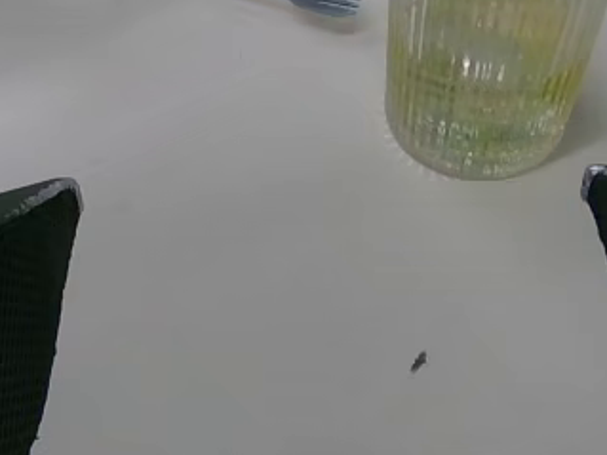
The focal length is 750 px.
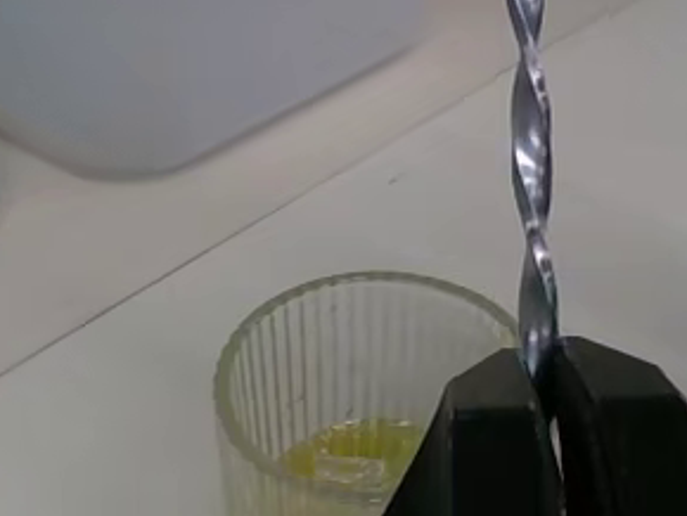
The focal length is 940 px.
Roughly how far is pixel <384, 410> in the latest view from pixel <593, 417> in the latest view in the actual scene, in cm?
Estimated: 17.1 cm.
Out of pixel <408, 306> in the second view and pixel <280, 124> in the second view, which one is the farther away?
The more distant is pixel <280, 124> in the second view.
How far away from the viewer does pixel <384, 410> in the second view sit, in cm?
About 24.1 cm.
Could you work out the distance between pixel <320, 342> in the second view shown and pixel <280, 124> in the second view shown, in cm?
approx 26.1 cm
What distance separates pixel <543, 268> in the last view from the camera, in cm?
Around 9.9 cm.
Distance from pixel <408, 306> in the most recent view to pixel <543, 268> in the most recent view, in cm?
Straight line: 12.7 cm.
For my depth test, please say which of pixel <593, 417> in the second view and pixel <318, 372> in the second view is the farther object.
Pixel <318, 372> in the second view, by depth.
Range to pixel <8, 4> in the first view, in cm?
32.9 cm.
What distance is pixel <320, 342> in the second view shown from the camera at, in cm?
It's roughly 22.4 cm from the lens.
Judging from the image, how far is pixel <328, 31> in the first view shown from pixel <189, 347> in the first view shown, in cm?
approx 14.9 cm
